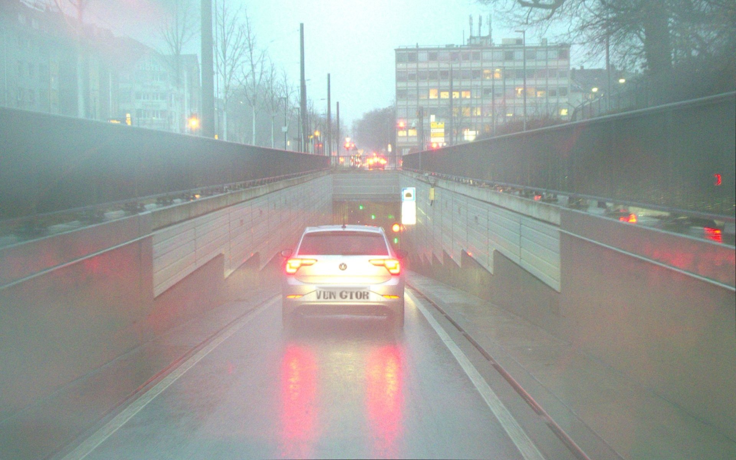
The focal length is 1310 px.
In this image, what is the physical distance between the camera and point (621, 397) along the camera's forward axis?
10.8 m

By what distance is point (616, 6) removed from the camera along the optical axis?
45201 millimetres

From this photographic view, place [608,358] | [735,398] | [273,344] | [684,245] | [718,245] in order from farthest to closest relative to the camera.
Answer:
[273,344], [608,358], [684,245], [718,245], [735,398]

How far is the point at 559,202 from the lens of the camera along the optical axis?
1821 centimetres

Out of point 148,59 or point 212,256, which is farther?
point 148,59

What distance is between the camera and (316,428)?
1696cm

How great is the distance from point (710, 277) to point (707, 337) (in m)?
0.42

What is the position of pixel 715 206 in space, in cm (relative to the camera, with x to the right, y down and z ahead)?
(261, -14, 979)

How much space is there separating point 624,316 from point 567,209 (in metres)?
3.88

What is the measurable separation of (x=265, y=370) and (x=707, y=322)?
883cm

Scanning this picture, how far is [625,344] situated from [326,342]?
5.59 m

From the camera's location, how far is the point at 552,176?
18.9 m

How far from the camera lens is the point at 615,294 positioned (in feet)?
41.5

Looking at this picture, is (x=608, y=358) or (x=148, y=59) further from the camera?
(x=148, y=59)

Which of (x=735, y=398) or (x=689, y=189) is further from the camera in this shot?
(x=689, y=189)

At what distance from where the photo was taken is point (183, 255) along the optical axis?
1732 cm

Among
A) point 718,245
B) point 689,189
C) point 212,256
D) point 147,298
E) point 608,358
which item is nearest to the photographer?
point 718,245

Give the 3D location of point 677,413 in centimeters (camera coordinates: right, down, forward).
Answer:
(234, 140, 986)

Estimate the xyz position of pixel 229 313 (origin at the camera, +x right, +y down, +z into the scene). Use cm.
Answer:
(-176, 113, 1704)

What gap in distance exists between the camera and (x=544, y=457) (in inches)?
322

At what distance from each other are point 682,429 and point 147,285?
7.22m

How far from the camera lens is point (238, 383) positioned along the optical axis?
1677 centimetres

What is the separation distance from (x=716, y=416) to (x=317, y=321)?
8648mm
